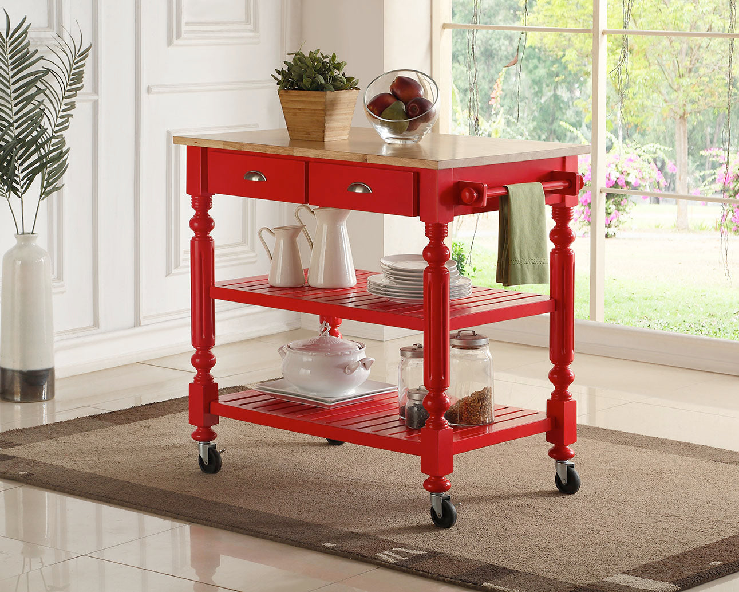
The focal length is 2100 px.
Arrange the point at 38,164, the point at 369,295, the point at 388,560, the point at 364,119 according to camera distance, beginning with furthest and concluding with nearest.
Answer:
the point at 364,119 → the point at 38,164 → the point at 369,295 → the point at 388,560

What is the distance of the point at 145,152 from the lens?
8.38 meters

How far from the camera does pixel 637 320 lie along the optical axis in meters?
9.43

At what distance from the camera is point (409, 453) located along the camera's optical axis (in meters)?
5.33

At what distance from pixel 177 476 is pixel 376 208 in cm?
116

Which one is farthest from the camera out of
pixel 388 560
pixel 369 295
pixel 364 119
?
pixel 364 119

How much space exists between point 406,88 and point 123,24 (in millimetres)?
2870

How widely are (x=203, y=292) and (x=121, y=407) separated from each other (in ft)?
4.52

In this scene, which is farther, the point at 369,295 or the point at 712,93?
the point at 712,93

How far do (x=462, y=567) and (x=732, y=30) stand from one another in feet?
12.8

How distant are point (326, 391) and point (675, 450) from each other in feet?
3.85

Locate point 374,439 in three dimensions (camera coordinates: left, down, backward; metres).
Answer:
(-0.01, 0.37, -5.36)

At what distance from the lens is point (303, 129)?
19.0 feet

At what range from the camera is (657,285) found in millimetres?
9519

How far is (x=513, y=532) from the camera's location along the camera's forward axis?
5121 mm

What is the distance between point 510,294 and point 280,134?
0.84 meters

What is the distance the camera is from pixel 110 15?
317 inches

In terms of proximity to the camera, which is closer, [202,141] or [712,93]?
[202,141]

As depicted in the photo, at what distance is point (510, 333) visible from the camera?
920 centimetres

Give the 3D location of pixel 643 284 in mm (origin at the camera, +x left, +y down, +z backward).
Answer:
(-1248, -52, -9559)

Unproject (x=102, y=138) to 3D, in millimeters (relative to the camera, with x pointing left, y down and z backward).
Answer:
(1030, -608, -8107)

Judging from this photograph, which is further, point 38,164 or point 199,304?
point 38,164

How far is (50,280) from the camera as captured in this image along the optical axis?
7.29 m
